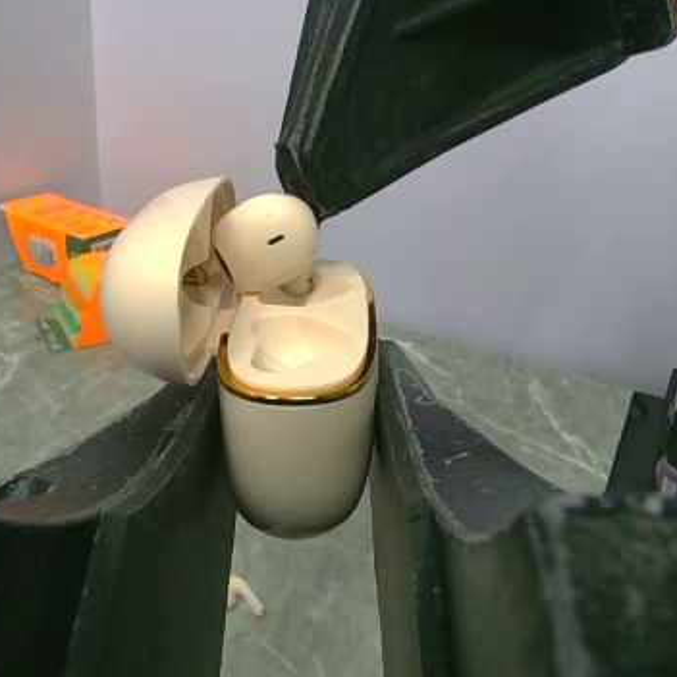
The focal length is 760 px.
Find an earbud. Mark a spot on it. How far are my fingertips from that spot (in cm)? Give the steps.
Where the fingertips would meet: at (310, 355), depth ≈ 14.9 cm
Earbud: at (263, 240), depth ≈ 11.9 cm
Ahead = object depth - fingertip depth = 11.9 - 14.9 = -3.0 cm
Right of the fingertips ≈ -0.6 cm
Down from the fingertips ≈ -2.2 cm
Total distance = √(ahead² + right² + down²) = √((-3.0)² + (-0.6)² + (-2.2)²) = 3.8 cm
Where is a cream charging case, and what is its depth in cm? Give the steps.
Location: (297, 355)
Edges: (154, 199), (365, 477)
Apparent span = √((365 - 154)² + (477 - 199)²) = 349 px
Real span ≈ 5.2 cm
Depth = focal length × real span / apparent span = 760 × 5.2 / 349 = 11.3 cm
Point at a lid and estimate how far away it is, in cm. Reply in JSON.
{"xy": [164, 284], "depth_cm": 9.9}
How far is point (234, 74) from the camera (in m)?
0.83
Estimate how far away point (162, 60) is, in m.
0.87
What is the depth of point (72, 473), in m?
0.08
